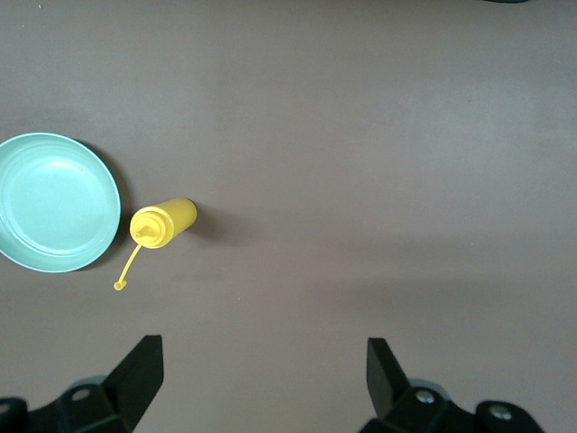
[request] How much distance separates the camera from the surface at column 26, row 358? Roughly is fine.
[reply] 55 cm
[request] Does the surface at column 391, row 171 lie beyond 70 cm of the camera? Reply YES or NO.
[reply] NO
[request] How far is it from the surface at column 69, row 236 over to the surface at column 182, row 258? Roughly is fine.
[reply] 17 cm
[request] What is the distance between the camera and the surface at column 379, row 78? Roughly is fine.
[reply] 51 cm
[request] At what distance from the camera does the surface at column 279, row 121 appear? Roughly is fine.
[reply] 51 cm
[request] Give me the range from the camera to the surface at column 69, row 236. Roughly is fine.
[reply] 51 cm
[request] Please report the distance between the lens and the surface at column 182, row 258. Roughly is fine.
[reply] 53 cm
